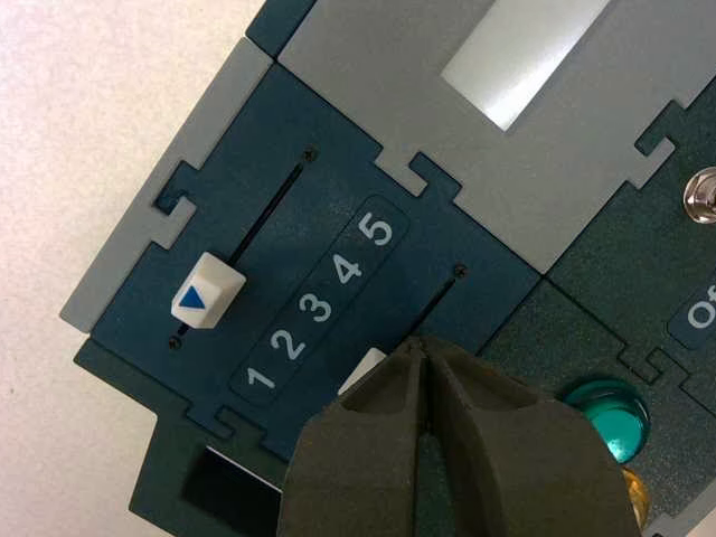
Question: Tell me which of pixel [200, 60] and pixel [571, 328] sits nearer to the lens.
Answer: pixel [571, 328]

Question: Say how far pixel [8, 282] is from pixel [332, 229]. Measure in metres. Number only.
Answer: 0.188

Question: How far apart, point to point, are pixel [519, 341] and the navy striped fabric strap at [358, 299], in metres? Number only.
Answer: not in this picture

